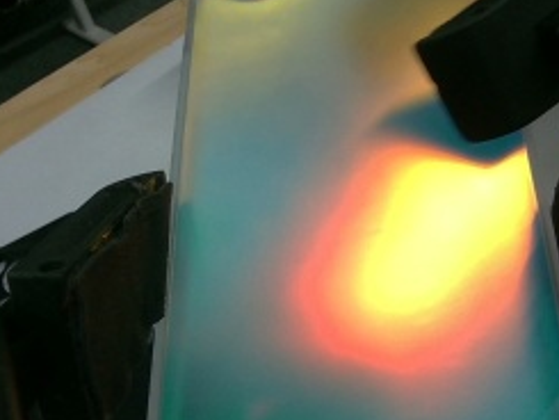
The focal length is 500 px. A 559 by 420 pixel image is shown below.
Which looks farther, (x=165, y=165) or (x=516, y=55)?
(x=165, y=165)

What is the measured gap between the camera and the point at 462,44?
0.080 metres

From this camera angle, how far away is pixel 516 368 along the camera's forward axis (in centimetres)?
8.2

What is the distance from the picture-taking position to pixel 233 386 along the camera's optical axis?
0.281 feet

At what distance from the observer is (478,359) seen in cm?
8.3

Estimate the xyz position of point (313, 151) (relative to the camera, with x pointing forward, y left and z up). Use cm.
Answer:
(9.4, -0.7, 1.1)

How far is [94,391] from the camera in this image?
0.072 metres

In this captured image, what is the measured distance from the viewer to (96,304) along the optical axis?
0.070m

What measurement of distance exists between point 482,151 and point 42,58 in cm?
191.9

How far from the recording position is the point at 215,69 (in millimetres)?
100

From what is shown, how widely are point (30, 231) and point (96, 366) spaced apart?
0.283 m

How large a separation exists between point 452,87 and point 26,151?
14.29 inches

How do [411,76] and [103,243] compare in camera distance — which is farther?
[411,76]

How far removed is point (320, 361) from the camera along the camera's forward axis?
8.5 cm

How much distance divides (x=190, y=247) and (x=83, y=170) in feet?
0.947

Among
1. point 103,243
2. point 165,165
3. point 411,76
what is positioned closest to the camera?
point 103,243

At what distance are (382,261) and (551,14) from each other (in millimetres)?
52

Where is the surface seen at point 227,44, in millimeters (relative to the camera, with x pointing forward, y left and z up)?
(101, 11, 34)

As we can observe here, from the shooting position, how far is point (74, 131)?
1.262 ft

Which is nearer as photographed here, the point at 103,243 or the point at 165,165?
the point at 103,243

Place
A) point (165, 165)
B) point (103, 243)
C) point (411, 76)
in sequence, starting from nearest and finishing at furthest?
point (103, 243)
point (411, 76)
point (165, 165)

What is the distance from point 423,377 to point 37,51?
198.2cm

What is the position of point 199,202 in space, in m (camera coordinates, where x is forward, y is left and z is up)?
(0.095, 0.015, 0.002)
